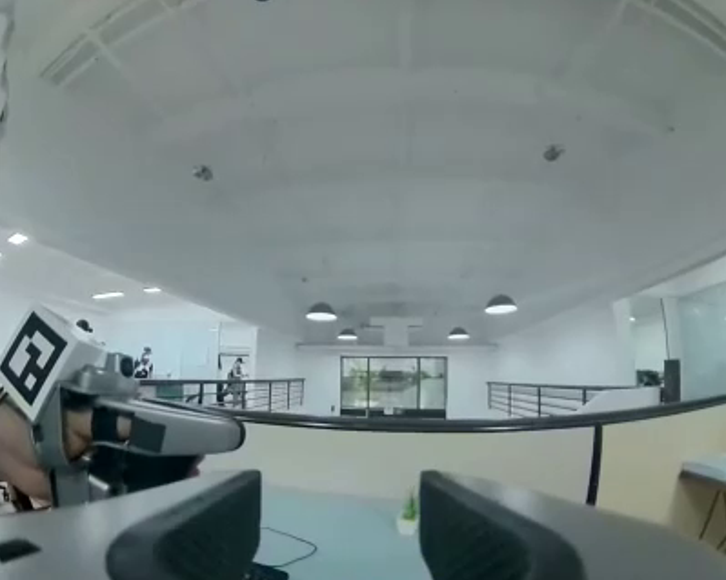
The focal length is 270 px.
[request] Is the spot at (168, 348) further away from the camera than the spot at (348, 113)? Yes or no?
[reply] yes
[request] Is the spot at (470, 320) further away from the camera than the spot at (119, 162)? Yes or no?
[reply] yes
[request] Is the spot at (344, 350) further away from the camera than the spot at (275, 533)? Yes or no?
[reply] yes
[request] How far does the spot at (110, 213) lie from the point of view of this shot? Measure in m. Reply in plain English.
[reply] In camera coordinates, the spot at (110, 213) has a depth of 2.19 meters.
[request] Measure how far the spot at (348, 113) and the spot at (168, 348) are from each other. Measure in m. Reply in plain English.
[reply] Measured in 3D, the distance from the spot at (348, 113) to the spot at (168, 348) is 5.60 meters.
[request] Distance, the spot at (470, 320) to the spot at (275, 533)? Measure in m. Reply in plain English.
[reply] Between the spot at (470, 320) and the spot at (275, 533), the distance is 7.12 meters.
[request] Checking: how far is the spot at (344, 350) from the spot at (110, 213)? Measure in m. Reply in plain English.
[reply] Straight-line distance, the spot at (344, 350) to the spot at (110, 213): 5.66 meters.
